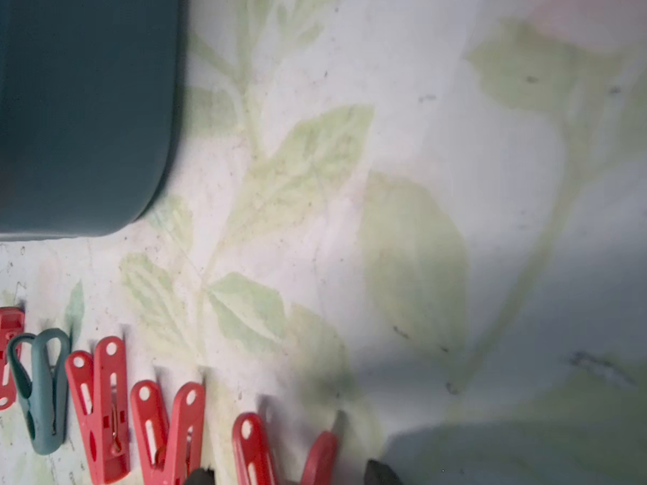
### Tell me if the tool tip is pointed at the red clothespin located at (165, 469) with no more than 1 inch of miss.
nope

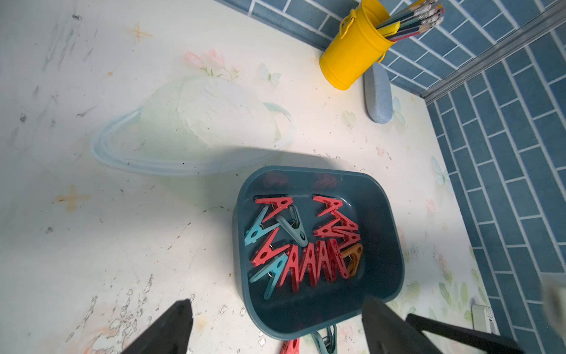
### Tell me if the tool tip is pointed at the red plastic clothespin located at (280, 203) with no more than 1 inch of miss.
nope

